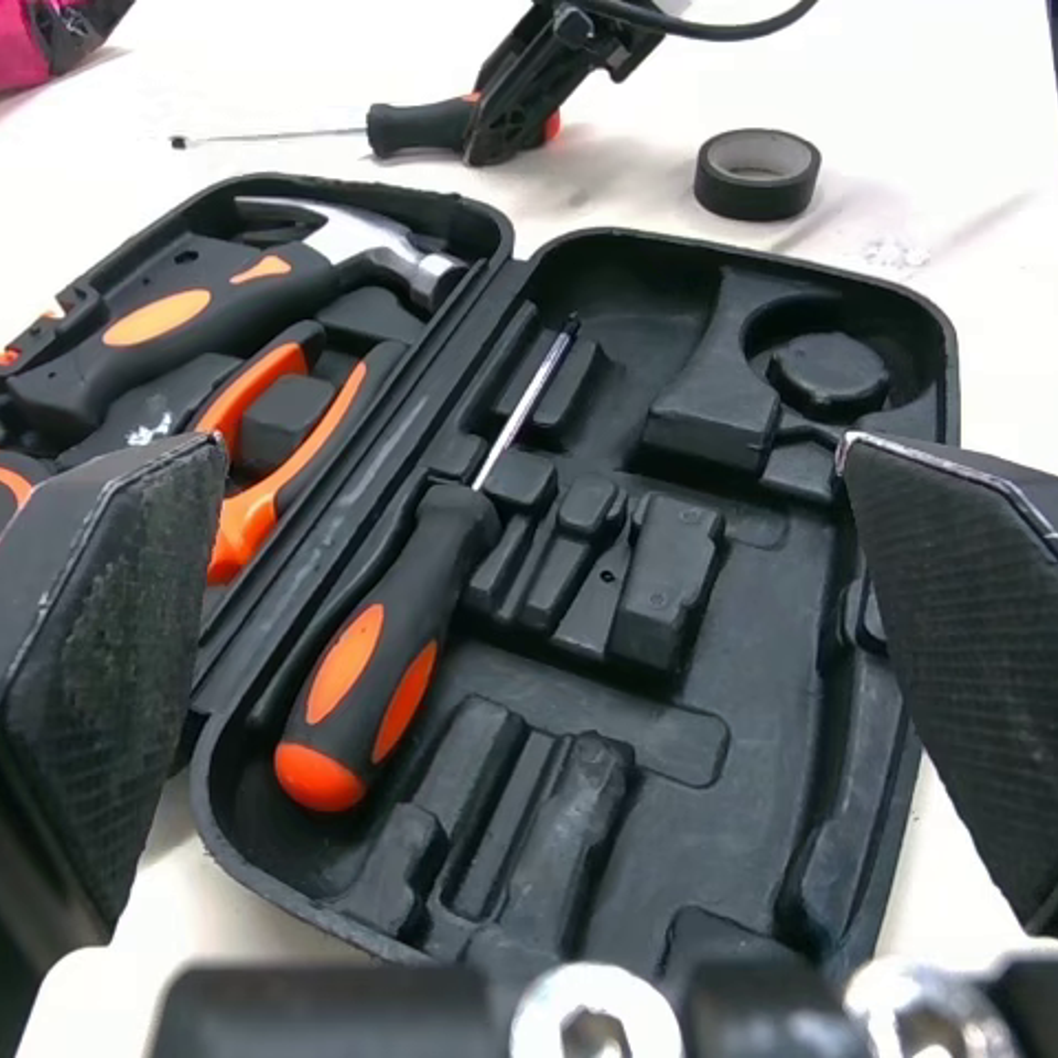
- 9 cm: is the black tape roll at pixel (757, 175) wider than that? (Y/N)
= N
